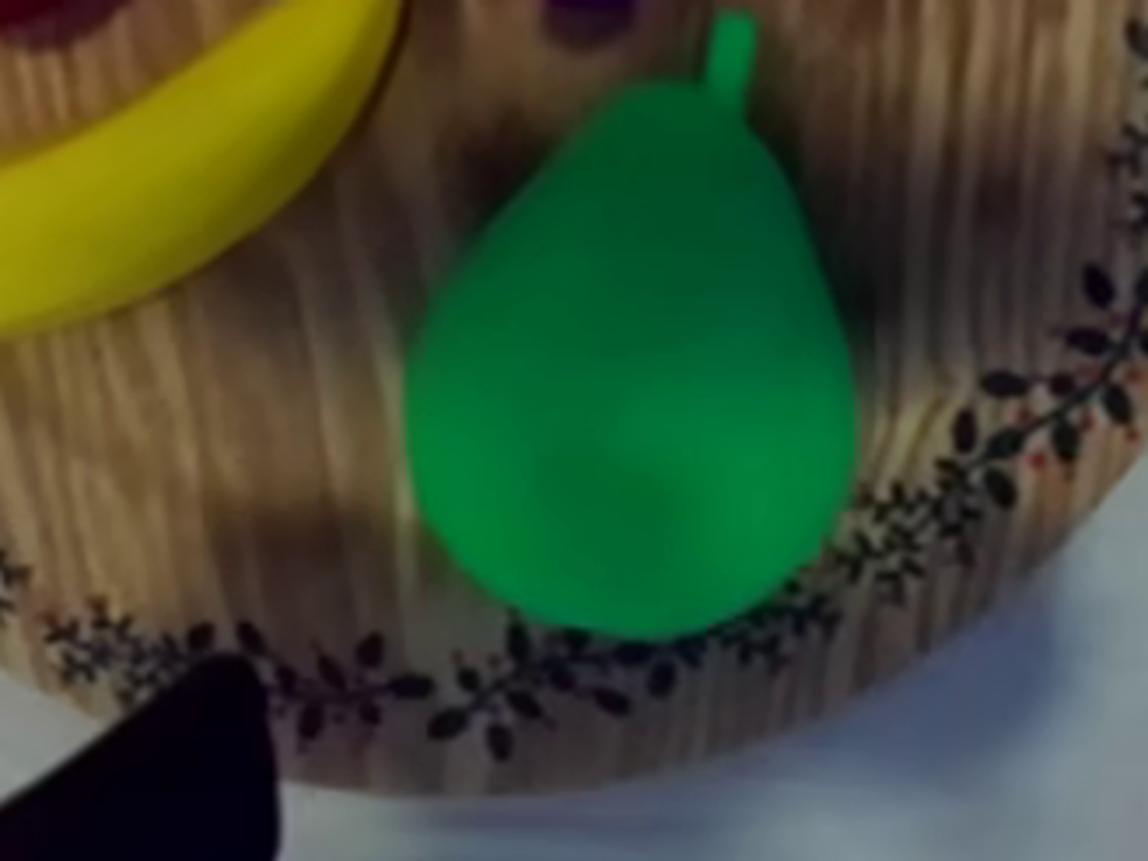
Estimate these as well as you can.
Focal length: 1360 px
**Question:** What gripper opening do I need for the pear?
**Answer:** I'd say 6.9cm.

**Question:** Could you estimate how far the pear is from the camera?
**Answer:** Roughly 19.6cm from the viewpoint.

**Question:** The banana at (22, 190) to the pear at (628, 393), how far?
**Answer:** Estimated: 10.9cm.

